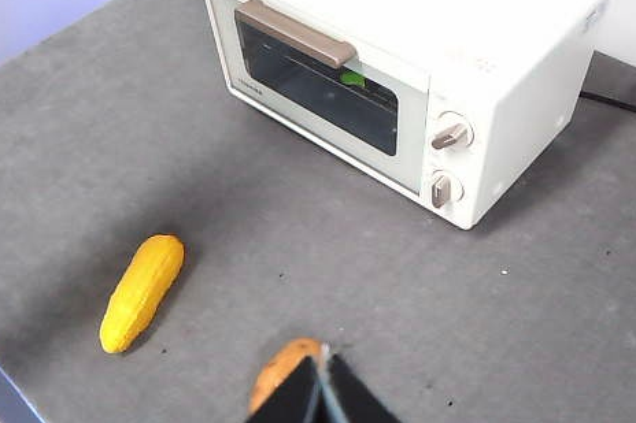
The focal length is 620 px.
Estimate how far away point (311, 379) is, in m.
0.115
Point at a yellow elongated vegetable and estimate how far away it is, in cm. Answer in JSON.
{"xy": [144, 292], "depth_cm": 60.5}
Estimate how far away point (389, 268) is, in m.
0.644
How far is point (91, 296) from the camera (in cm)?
64.6
